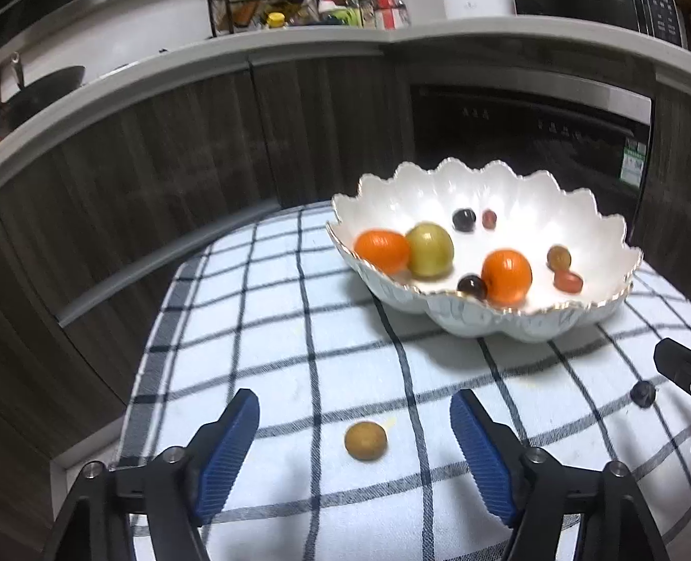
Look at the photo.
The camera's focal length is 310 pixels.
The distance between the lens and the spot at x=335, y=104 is 66 cm.
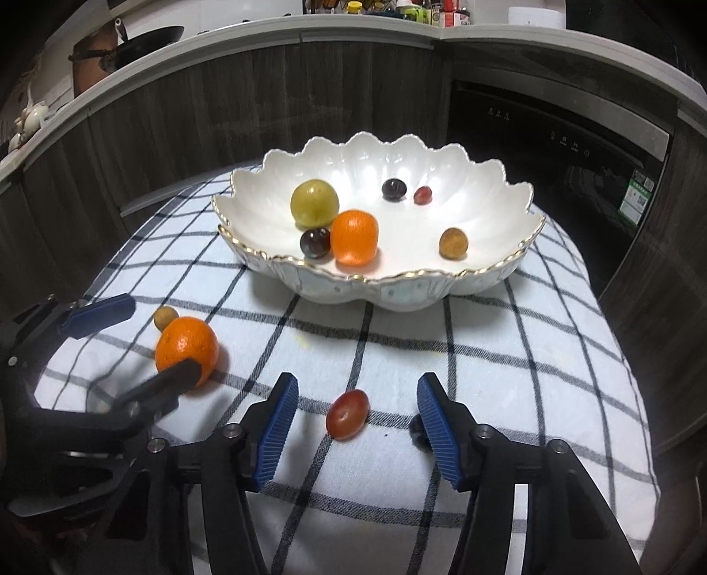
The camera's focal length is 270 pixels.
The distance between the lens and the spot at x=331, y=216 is 25 cm.
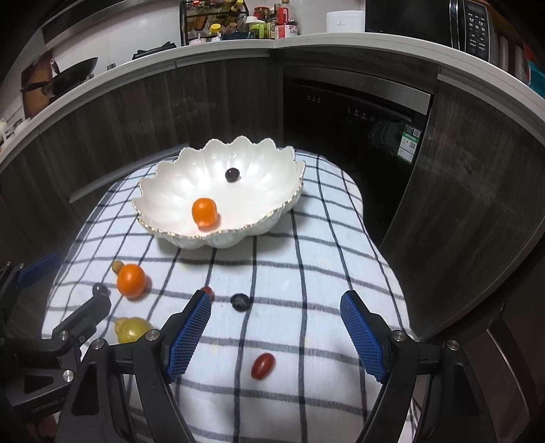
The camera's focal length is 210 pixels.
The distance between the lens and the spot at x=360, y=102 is 44 cm.
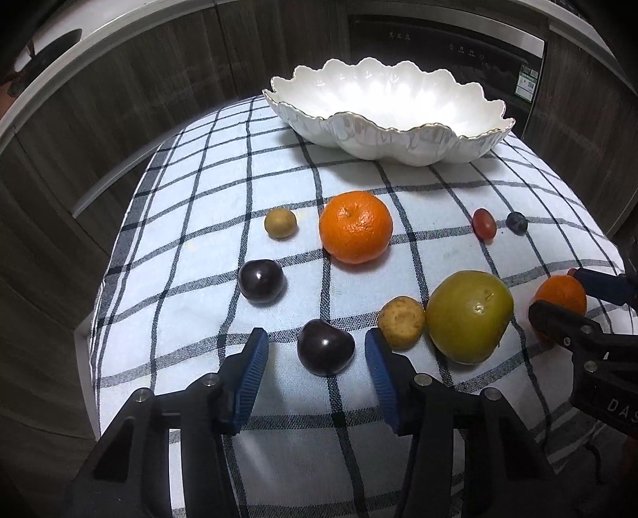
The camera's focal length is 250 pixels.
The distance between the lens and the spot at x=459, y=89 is 23 cm.
